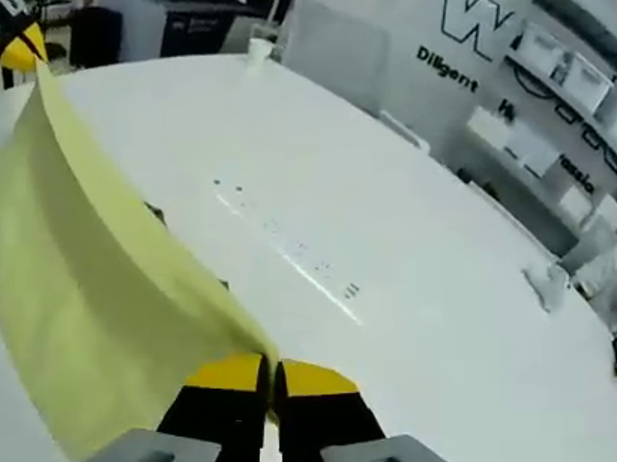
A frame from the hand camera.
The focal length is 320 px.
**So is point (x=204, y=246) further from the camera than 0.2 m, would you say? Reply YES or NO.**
YES

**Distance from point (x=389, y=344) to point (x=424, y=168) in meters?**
0.519 m

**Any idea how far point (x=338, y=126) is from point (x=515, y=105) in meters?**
1.948 m

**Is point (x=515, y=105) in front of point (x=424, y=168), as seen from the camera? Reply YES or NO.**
NO

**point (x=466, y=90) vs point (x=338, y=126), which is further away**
Point (x=466, y=90)

